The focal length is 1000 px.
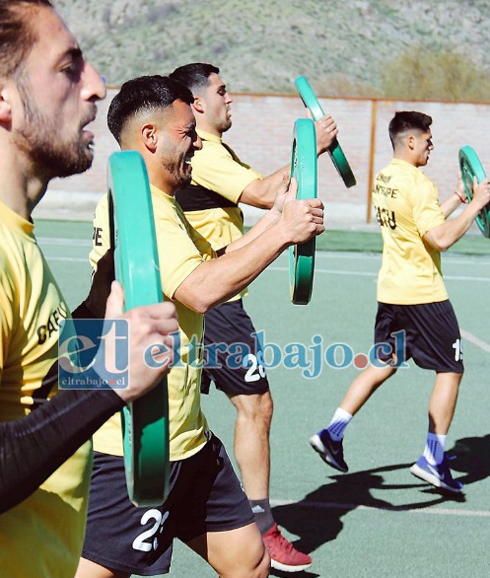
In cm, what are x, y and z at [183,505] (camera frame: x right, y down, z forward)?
(-20, 72, 332)

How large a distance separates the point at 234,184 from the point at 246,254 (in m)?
1.80

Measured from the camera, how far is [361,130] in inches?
916

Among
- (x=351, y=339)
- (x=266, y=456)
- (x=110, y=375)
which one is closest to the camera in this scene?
(x=110, y=375)

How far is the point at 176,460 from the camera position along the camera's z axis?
3286mm

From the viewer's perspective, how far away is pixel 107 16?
167 feet

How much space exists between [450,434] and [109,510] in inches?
169

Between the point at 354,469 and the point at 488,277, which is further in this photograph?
the point at 488,277

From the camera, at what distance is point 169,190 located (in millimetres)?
3529

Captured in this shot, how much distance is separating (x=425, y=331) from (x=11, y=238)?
4.85 m

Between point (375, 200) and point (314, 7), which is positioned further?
point (314, 7)

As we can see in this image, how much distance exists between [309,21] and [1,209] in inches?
1934

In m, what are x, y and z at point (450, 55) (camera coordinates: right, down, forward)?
(7.60, -8.63, 37.25)

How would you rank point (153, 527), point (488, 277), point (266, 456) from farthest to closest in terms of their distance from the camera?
point (488, 277)
point (266, 456)
point (153, 527)

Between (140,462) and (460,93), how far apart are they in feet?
119

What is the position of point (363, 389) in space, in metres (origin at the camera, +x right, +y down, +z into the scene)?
(0.76, 0.64, 6.42)

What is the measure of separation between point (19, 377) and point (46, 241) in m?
15.5

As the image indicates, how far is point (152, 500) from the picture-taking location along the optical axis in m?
1.90

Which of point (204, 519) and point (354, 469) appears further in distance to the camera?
point (354, 469)

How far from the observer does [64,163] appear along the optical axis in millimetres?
1931

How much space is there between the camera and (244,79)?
146 ft

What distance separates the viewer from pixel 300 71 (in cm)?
4581

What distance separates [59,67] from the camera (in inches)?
74.2
